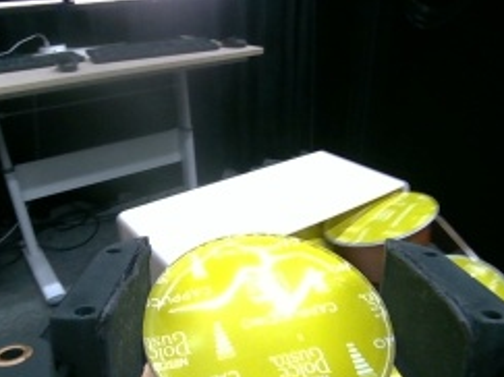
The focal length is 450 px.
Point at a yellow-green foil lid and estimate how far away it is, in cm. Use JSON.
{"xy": [268, 334], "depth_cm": 8.4}
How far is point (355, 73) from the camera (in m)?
1.410
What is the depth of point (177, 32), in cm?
192.3
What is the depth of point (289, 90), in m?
2.333
